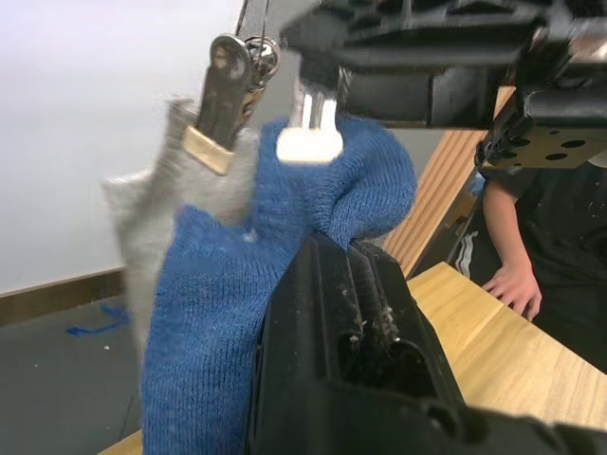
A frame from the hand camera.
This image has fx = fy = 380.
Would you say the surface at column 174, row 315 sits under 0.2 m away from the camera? Yep.
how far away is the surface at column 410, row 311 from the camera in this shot ~7.0 cm.
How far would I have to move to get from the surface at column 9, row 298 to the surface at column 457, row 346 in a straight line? ~92.9 cm.
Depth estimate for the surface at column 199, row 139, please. ~11.4 cm.
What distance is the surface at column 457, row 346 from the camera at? ~43.2 cm.
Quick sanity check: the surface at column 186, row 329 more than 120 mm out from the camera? Nope.
